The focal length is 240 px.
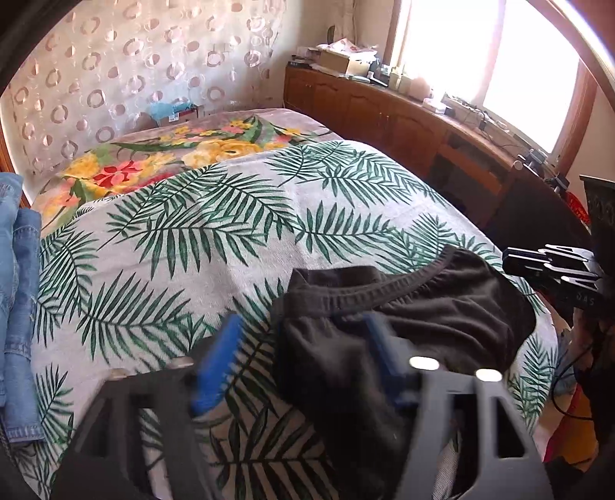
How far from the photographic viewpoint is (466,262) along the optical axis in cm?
18.3

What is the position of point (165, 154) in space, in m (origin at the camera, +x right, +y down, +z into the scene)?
(-0.544, -0.418, 0.768)

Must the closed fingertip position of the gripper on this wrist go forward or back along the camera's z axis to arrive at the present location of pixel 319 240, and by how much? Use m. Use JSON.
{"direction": "forward", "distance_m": 0.074}

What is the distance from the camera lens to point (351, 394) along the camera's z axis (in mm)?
104

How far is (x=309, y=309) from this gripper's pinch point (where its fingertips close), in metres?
0.010

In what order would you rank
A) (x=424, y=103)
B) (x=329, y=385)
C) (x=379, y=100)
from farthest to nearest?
(x=379, y=100), (x=424, y=103), (x=329, y=385)

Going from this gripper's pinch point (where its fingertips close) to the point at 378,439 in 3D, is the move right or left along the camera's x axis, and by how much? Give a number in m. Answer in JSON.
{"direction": "right", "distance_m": 0.037}

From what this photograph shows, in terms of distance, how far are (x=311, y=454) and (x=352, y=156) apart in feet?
1.157

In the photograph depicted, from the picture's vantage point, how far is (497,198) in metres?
0.551

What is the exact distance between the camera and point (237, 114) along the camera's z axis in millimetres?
1080

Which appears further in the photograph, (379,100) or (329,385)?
(379,100)

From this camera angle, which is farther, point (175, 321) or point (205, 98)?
point (205, 98)

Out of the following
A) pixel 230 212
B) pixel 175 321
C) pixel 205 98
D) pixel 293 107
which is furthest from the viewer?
pixel 293 107

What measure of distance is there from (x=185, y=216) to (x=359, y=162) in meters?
0.244

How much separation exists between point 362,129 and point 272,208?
1372 mm

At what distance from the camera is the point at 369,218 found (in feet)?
0.771

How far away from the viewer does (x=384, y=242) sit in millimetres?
215

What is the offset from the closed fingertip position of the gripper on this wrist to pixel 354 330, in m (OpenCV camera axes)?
(0.031, 0.007, 0.004)

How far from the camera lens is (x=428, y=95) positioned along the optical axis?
102.4 centimetres

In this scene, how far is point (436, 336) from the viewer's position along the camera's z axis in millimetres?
132

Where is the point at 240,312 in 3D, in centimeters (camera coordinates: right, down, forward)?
(-4.1, 3.5, 15.2)

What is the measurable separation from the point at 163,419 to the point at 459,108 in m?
1.653

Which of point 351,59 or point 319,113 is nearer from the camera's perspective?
point 351,59

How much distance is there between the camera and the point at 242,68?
4.338 feet

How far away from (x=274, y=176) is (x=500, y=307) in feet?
0.891

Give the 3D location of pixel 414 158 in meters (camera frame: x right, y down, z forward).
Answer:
(0.613, -0.548, 1.116)

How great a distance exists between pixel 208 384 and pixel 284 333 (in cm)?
6.6
